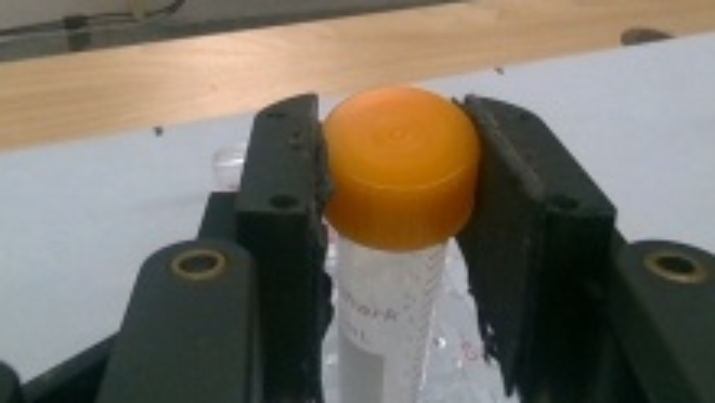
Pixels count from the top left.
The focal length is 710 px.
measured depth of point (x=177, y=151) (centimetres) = 33.4
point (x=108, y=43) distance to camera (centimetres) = 150.1
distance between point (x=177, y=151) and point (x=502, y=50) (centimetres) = 23.7
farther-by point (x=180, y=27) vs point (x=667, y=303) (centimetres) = 150.1
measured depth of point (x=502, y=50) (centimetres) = 46.6
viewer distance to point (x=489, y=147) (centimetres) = 9.8
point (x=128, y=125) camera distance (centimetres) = 37.0
